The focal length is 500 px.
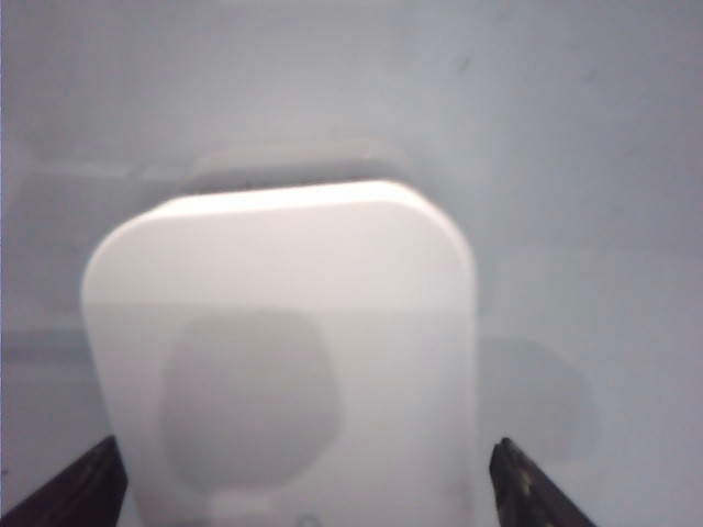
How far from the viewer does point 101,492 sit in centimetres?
8.5

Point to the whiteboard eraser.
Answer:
(285, 362)

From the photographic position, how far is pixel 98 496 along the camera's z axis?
0.275 ft
